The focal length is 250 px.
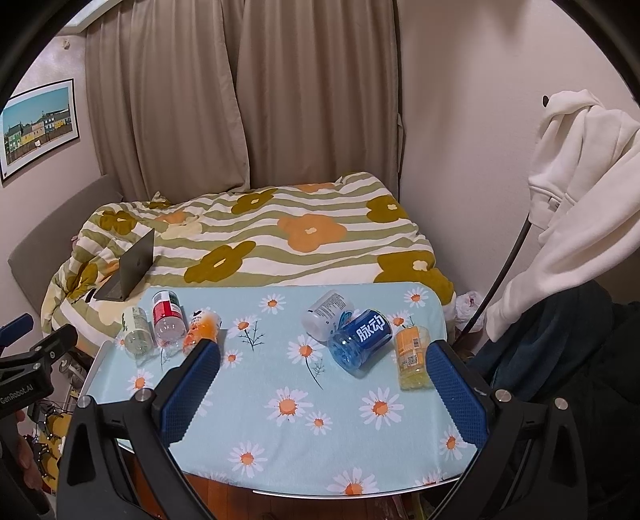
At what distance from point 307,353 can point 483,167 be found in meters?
0.798

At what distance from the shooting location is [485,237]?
0.705 m

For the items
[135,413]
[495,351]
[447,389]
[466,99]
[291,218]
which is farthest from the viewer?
[291,218]

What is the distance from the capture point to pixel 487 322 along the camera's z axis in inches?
10.98

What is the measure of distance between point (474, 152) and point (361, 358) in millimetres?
809

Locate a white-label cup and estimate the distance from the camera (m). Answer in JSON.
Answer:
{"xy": [328, 314], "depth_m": 0.384}

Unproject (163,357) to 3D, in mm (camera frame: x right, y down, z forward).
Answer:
(-300, 162, 379)

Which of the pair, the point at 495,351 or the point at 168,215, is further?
the point at 168,215

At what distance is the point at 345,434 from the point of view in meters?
0.282

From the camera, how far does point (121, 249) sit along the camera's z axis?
988mm

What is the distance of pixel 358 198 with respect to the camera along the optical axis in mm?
1249

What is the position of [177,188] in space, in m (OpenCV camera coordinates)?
(-1.045, -0.613, 1.499)

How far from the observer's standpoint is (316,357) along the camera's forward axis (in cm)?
38.6

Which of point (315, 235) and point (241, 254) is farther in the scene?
point (315, 235)

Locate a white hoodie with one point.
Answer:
(580, 192)

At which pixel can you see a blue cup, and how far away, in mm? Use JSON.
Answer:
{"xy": [360, 336], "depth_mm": 343}

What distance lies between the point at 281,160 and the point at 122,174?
4.063ft

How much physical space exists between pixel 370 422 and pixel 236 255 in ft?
2.531

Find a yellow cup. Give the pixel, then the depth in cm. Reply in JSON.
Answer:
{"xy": [412, 356], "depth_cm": 31.3}

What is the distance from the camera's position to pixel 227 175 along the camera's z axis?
1.414 metres

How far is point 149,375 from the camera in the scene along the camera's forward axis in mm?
346
